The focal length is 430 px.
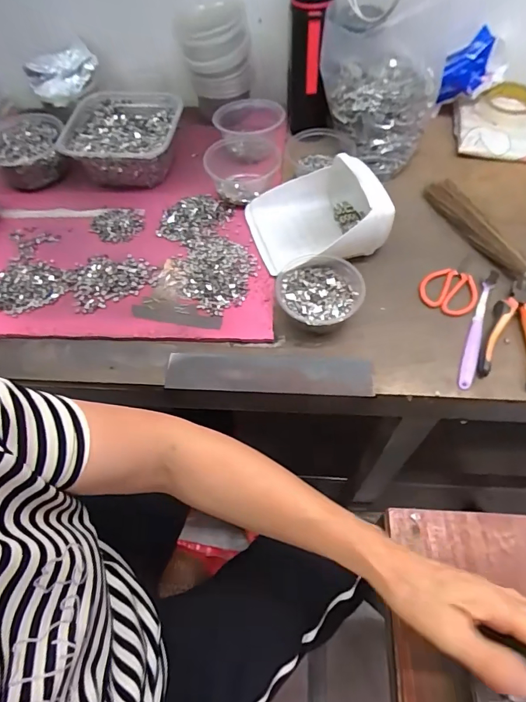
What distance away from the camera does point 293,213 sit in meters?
0.618

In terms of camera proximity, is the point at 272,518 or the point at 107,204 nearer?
the point at 272,518

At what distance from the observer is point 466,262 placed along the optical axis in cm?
58.4

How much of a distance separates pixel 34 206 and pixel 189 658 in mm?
686

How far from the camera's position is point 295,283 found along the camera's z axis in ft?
1.799

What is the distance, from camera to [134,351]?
0.544 meters

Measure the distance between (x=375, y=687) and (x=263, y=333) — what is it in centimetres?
84.8

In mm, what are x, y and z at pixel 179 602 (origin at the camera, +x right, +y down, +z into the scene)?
(-107, 325, 553)

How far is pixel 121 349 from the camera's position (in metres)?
0.546

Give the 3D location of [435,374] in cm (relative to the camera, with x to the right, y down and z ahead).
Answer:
(20.3, 2.8, 50.6)

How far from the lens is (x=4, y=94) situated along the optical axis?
0.813 m

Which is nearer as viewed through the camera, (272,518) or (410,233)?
(272,518)

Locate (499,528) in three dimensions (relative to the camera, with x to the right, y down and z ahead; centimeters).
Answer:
(25.0, 18.8, 45.3)

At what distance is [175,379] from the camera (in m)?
0.517

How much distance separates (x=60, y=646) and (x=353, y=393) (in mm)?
354

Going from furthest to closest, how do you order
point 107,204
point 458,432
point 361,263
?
1. point 458,432
2. point 107,204
3. point 361,263

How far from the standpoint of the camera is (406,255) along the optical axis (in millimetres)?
601

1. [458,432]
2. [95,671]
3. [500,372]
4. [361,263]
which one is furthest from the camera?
[458,432]

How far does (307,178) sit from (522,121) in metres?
0.403

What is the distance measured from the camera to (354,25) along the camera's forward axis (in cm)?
57.7

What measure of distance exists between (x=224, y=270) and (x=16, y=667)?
45.4cm

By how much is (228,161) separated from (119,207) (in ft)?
0.636
